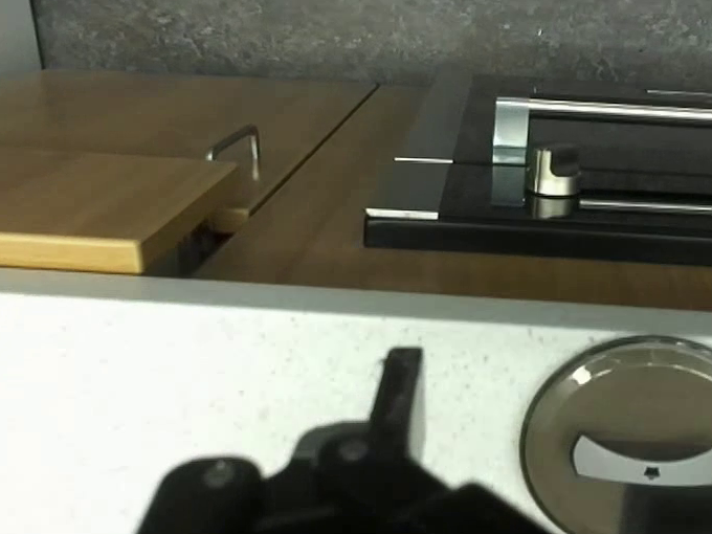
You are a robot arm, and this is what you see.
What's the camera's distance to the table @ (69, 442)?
~38.1 centimeters
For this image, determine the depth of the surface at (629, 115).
~54.2 centimeters
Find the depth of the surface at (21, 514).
~40.4 centimeters
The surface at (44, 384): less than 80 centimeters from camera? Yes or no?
Yes
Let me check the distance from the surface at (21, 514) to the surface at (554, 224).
~31.4 centimeters
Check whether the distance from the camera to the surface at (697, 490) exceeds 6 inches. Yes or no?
Yes
